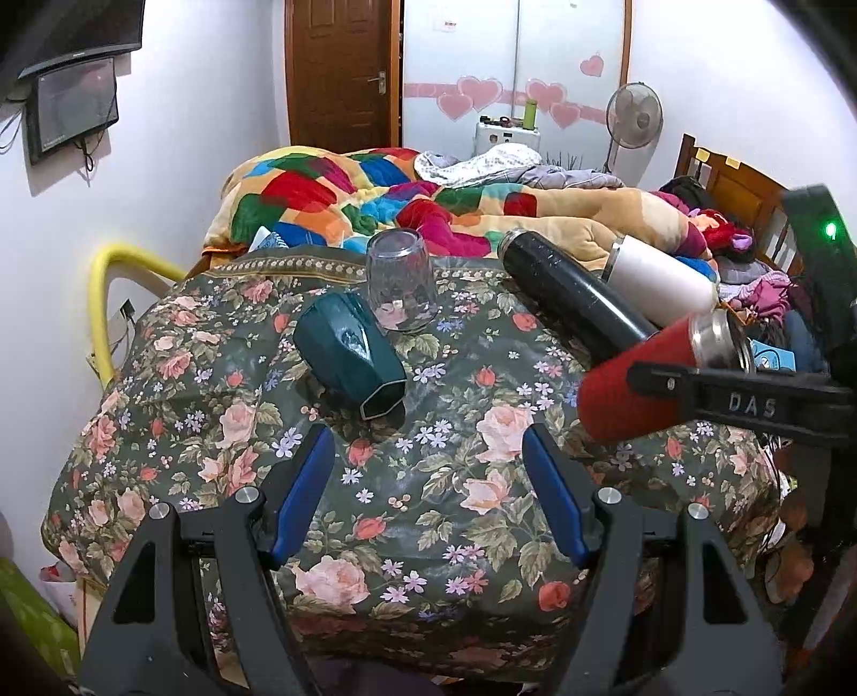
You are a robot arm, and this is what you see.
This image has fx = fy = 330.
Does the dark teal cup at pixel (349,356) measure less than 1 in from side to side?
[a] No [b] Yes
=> [a] No
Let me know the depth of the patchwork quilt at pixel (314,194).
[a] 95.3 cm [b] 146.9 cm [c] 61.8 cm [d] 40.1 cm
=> [c] 61.8 cm
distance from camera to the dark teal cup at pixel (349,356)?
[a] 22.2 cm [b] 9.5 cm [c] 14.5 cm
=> [a] 22.2 cm
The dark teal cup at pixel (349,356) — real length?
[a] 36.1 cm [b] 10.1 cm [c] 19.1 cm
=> [b] 10.1 cm
